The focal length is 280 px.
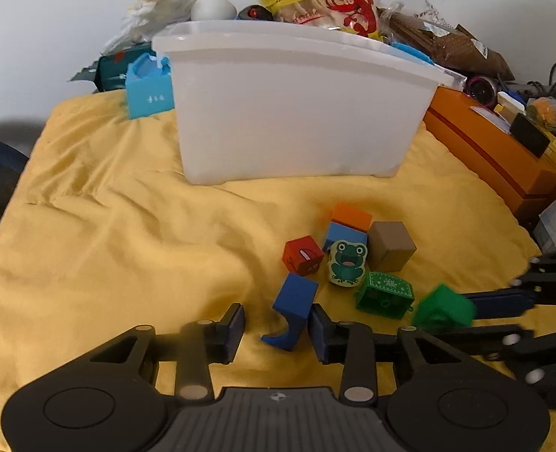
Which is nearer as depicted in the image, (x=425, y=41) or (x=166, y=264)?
(x=166, y=264)

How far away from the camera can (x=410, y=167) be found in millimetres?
331

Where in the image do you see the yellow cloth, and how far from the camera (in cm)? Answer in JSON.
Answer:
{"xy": [126, 243], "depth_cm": 19.1}

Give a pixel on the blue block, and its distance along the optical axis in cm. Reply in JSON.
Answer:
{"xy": [292, 307], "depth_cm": 13.9}

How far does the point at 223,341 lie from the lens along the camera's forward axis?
0.096 meters

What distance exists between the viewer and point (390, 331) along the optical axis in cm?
17.2

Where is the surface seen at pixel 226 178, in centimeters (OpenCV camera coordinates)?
(-4.8, -4.5, 25.9)

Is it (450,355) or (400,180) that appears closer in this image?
(450,355)

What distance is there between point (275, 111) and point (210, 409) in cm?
21.6

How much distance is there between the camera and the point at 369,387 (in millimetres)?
59

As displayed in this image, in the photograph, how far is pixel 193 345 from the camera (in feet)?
0.265

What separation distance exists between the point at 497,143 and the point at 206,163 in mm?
408

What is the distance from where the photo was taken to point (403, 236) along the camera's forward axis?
0.205 m

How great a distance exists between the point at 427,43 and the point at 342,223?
1.438 ft

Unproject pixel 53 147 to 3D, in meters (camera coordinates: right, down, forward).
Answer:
(-0.277, -0.105, 0.255)

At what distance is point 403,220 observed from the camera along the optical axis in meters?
0.255

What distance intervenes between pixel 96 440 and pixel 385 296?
17.3 cm

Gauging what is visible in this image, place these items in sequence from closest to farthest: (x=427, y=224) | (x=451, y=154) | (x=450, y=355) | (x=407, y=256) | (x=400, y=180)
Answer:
(x=450, y=355) → (x=407, y=256) → (x=427, y=224) → (x=400, y=180) → (x=451, y=154)

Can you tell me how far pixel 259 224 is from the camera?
0.224 meters
